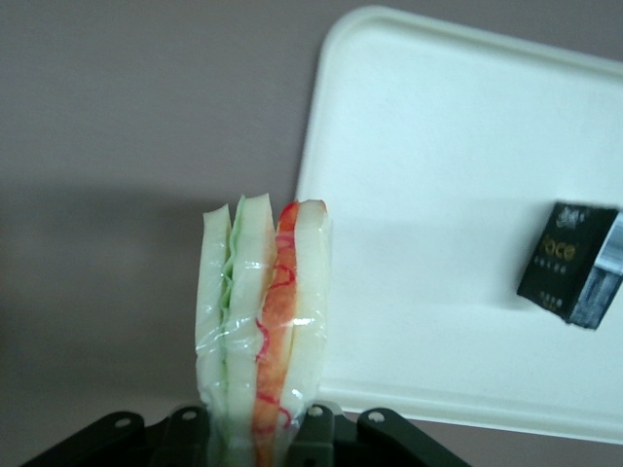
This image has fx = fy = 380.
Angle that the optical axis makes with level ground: 81 deg
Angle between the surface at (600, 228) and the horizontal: 84 deg
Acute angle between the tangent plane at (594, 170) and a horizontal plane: 0 deg
